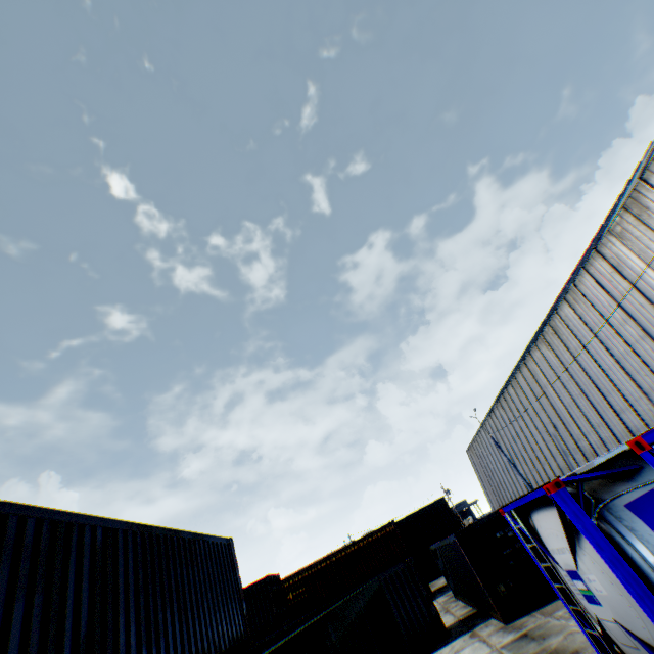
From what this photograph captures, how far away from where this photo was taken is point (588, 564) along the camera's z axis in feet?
16.8

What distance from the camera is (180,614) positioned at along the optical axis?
7434mm

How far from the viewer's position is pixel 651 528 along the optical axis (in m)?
4.68

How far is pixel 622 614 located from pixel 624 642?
75 cm

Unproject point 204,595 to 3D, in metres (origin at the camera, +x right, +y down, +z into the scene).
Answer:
(-3.22, 7.08, 8.63)

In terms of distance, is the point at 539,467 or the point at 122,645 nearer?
the point at 122,645

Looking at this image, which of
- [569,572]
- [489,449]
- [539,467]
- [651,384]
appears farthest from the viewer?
[489,449]

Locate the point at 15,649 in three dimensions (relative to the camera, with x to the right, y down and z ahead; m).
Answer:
(-4.00, 4.15, 4.21)

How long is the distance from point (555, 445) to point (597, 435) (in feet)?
19.4

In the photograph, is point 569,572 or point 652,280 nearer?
point 569,572

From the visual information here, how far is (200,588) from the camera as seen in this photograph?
863 centimetres

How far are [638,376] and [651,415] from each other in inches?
85.2

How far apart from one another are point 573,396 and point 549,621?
18.2 m

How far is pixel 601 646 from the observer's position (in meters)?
5.93

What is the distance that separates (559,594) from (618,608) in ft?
6.47

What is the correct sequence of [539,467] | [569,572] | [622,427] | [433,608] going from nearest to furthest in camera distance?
[569,572] → [433,608] → [622,427] → [539,467]

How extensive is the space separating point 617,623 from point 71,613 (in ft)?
27.5

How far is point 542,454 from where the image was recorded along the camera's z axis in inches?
1176

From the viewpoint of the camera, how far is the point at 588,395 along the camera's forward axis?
22.3 m

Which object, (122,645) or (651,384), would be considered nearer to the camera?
(122,645)

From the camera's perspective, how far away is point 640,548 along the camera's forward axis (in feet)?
15.0

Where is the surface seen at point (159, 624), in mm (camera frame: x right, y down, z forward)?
(-3427, 6110, 6707)

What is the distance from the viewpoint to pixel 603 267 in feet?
61.1
